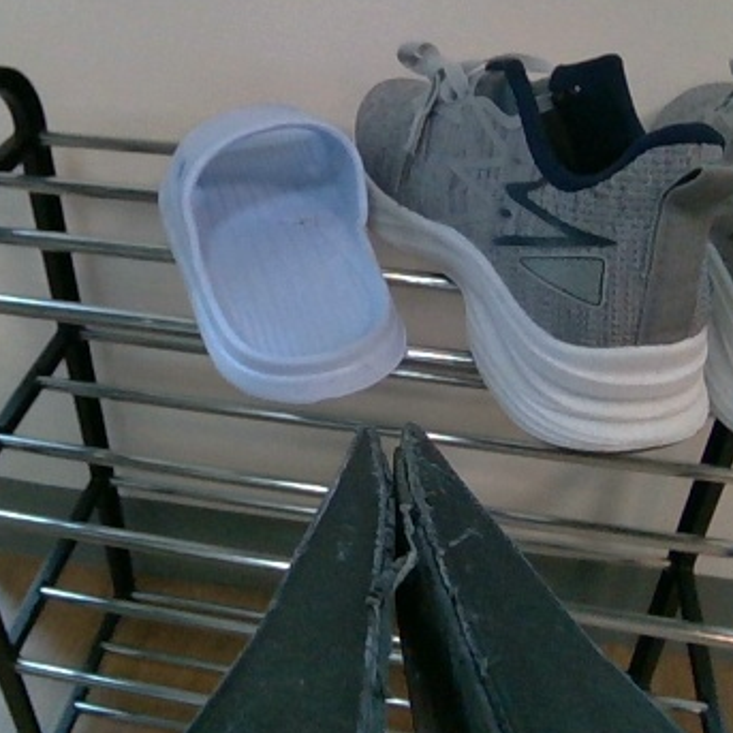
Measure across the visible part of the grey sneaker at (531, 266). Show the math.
Physical size ≈ 14.9 cm
Edges: (502, 407), (574, 64)
Apparent size = √((574 − 502)² + (407 − 64)²) = 350 px
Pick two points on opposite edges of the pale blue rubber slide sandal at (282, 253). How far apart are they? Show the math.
Physical size ≈ 8.9 cm
Edges: (184, 279), (364, 233)
Apparent size = √((364 − 184)² + (279 − 233)²) = 186 px
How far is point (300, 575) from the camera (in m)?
0.073
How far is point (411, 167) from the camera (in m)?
0.418
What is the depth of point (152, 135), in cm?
60.1
